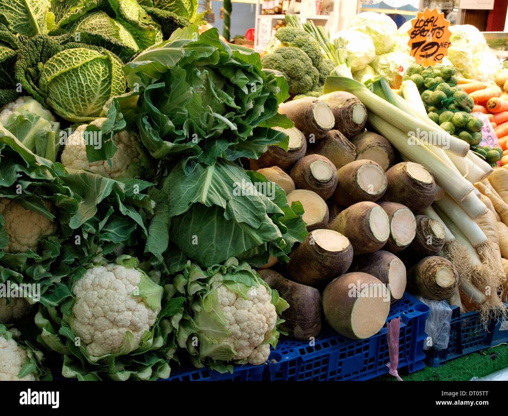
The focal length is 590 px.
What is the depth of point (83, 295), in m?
1.01
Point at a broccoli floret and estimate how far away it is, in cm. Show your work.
Location: (293, 68)
Edge pixels: (272, 52), (316, 86)
Apparent size = √((316 − 272)² + (86 − 52)²) = 56 px
Actual size ≈ 16.2 cm
Depth = focal length × actual size / apparent size = 590 × 16.2 / 56 = 170.7 cm
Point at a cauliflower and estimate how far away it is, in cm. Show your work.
Location: (113, 308)
Edge pixels: (89, 354), (133, 267)
Apparent size = √((133 − 89)² + (354 − 267)²) = 97 px
Actual size ≈ 16.7 cm
Depth = focal length × actual size / apparent size = 590 × 16.7 / 97 = 101.6 cm
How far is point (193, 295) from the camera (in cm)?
107.2
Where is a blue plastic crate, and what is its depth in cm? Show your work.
Location: (353, 351)
Edge pixels: (264, 372), (423, 332)
Apparent size = √((423 − 264)² + (372 − 332)²) = 164 px
Actual size ≈ 33.6 cm
Depth = focal length × actual size / apparent size = 590 × 33.6 / 164 = 120.9 cm
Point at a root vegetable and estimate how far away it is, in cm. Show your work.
Location: (298, 307)
Edge pixels: (269, 269), (316, 336)
Apparent size = √((316 − 269)² + (336 − 269)²) = 82 px
Actual size ≈ 16.8 cm
Depth = focal length × actual size / apparent size = 590 × 16.8 / 82 = 120.9 cm
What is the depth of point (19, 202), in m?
0.98
